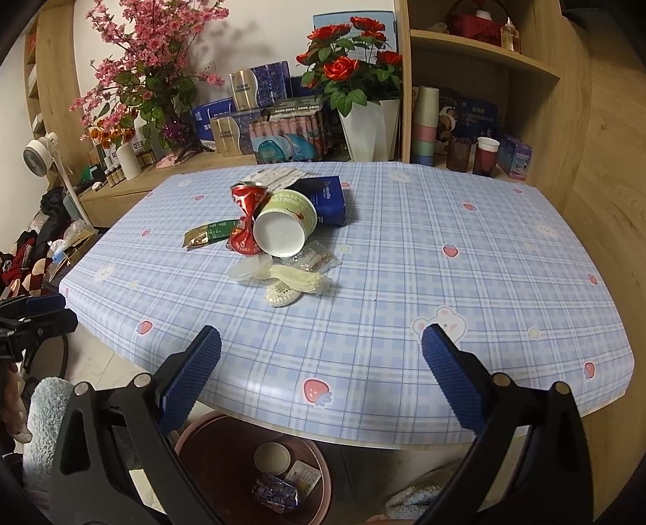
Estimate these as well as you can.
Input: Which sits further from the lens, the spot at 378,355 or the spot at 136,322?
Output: the spot at 136,322
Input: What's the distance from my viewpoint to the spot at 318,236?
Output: 397 millimeters
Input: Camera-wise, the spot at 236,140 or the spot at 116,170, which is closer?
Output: the spot at 236,140
